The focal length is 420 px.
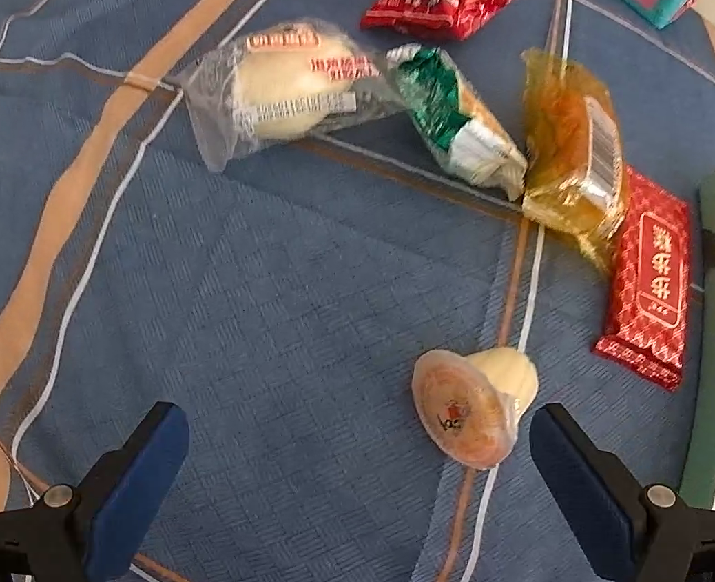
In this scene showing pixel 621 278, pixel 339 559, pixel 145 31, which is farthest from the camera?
pixel 145 31

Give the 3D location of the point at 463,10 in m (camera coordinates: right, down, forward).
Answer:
(0.061, -0.160, 0.199)

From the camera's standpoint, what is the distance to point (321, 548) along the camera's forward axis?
14.2 centimetres

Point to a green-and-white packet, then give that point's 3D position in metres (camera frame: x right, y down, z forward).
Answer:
(454,121), at (0.036, -0.063, 0.145)

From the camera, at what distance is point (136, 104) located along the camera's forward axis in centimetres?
19.5

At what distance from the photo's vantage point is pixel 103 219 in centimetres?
17.5

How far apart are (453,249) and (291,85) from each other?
9.9cm

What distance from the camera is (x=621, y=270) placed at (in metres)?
0.178

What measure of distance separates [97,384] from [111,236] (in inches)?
2.69

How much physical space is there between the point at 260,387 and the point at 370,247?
74 mm

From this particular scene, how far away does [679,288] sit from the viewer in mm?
176

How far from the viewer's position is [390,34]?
0.221 m

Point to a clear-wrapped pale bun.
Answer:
(283,89)

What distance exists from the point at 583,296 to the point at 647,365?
5.0 centimetres

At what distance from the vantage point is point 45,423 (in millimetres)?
145

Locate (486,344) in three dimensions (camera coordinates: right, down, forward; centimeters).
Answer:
(5.4, 2.3, 17.2)

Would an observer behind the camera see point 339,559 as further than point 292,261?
No

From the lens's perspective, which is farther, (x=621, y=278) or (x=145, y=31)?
(x=145, y=31)

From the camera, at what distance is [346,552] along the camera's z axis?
0.465ft

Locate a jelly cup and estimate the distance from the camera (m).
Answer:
(472, 403), 0.135 m
